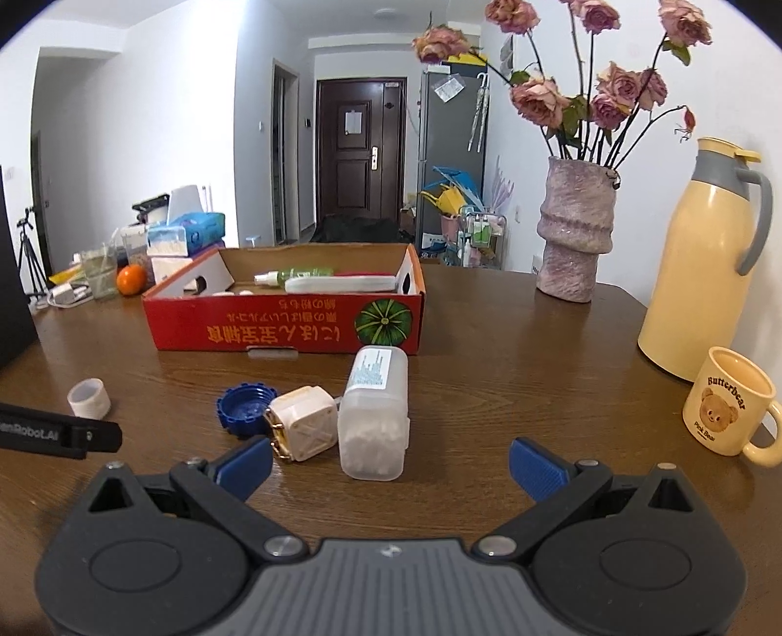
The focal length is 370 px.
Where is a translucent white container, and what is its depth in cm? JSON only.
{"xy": [373, 424], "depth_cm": 22.4}
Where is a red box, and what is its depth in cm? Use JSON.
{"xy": [272, 319], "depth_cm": 36.8}
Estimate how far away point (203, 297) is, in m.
0.351
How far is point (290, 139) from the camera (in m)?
3.564
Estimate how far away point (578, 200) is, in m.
0.483
